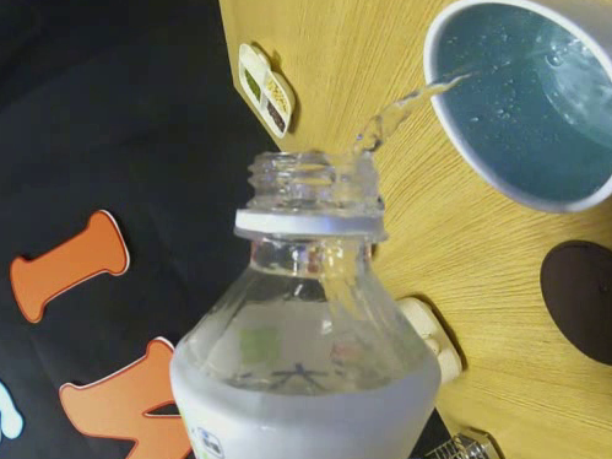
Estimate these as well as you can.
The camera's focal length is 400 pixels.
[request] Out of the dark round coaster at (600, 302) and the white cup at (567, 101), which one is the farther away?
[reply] The dark round coaster
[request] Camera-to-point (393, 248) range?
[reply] 22.0 in
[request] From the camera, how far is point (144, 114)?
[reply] 33.8 in
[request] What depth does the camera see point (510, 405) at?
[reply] 17.2 in
